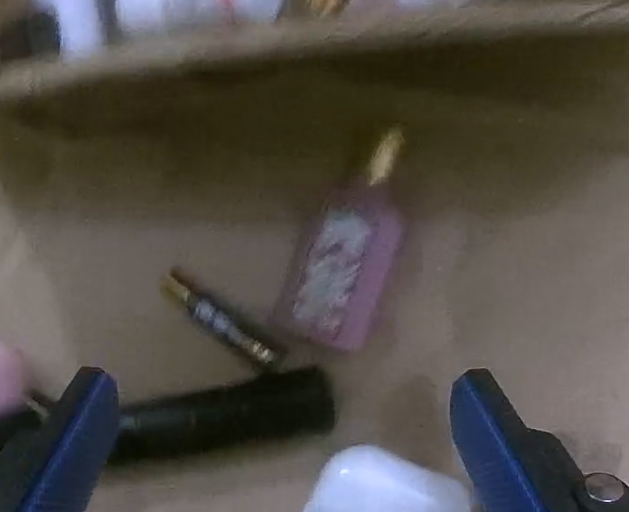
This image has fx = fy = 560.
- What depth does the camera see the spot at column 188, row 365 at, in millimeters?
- Roughly 165 millimeters.
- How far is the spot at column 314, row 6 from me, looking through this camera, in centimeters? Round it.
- Roughly 14 centimeters.
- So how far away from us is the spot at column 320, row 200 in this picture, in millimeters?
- Roughly 155 millimeters.
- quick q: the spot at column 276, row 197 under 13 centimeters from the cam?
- No.
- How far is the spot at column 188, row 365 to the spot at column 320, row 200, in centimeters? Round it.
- Roughly 6 centimeters.
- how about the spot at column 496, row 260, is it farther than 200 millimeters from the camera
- No.
